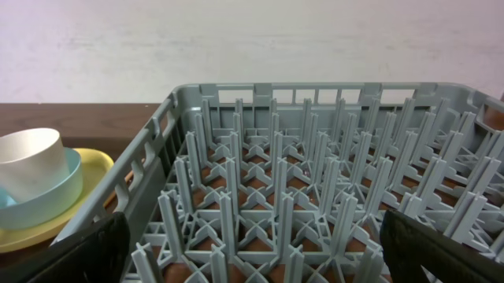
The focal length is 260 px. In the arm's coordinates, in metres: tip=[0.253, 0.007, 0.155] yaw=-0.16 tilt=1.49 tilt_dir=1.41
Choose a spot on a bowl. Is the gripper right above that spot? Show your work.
Bowl: pixel (34, 166)
Spot straight below the gripper: below the picture
Gap right in the picture ≈ -0.240 m
Gap up in the picture ≈ 0.162 m
Picture right, in the arm's axes = (cos(yaw), sin(yaw)) = (cos(-0.16), sin(-0.16)) = (0.987, -0.159)
Picture up, in the arm's axes = (-sin(yaw), cos(yaw)) = (0.159, 0.987)
Move = gap right × picture right + gap up × picture up = -0.240 × (0.987, -0.159) + 0.162 × (0.159, 0.987) = (-0.211, 0.198) m
New position = tip + move = (0.253, 0.007) + (-0.211, 0.198) = (0.042, 0.205) m
Length of the move = √((-0.211)² + 0.198²) = 0.289 m
Lined up (within 0.02 m)? 0.289 ≥ 0.02, so no
